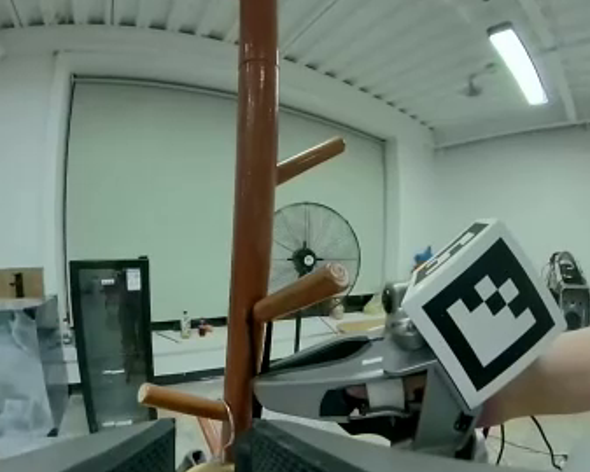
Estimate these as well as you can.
Of the point at 4,298 and the point at 203,394, the camera is closer to the point at 4,298.
The point at 373,198 lies at roughly 11ft from the camera.
Between the point at 174,177 and the point at 410,182, the one more in the foreground is the point at 174,177.
Of the point at 256,77 and the point at 11,193, the more distant from the viewpoint is the point at 11,193.
The point at 203,394 and the point at 410,182 are 11ft apart.
